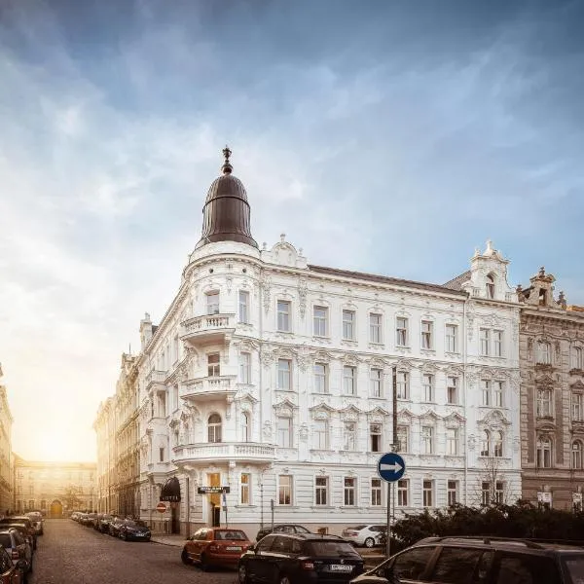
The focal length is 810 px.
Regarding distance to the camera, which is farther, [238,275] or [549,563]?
[238,275]

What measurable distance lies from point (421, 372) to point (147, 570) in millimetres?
28372

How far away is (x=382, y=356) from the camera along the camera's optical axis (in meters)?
50.4

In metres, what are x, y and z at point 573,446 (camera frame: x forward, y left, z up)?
(56.41, -19.57, -10.72)

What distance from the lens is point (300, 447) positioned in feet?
155

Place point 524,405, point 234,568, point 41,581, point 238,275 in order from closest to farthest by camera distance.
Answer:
1. point 41,581
2. point 234,568
3. point 238,275
4. point 524,405

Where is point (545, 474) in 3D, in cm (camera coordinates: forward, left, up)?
(5478, -1710, -1231)

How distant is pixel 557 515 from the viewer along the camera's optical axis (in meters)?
21.8

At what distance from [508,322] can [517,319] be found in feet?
2.29

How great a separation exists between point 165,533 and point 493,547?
48.2 metres

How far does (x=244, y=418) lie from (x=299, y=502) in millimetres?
5939

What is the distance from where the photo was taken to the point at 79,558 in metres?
33.2

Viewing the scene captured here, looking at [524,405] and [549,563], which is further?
[524,405]

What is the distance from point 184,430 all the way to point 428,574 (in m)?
40.3

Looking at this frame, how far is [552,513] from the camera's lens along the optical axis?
21.9 meters

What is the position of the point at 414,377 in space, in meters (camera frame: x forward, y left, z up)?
(51.25, -7.71, -5.37)

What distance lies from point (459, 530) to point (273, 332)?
25.1 m

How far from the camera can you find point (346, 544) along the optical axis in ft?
66.4

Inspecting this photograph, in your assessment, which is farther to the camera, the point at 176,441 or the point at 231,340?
the point at 176,441

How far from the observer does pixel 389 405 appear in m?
50.5

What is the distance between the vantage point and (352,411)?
1933 inches

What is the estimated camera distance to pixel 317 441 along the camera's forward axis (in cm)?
4816

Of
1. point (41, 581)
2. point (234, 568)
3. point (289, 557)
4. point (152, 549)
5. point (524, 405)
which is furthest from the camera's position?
point (524, 405)
